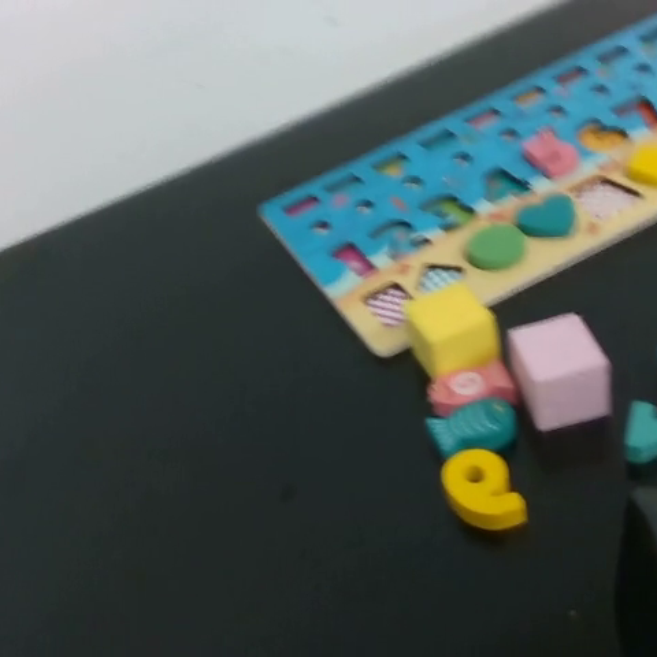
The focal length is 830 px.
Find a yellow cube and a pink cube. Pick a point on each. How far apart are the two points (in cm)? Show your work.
Yellow cube: pixel (451, 330), depth ≈ 41.1 cm
Pink cube: pixel (560, 370), depth ≈ 37.5 cm
Gap in the image plane ≈ 4.9 cm
Depth gap = 41.1 − 37.5 = 3.6 cm
Distance = √(gap in the image plane² + depth gap²) = √(4.9² + 3.6²) = 6.1 cm
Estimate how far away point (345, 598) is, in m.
0.353
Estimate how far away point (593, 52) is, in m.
0.625
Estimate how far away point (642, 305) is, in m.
0.438
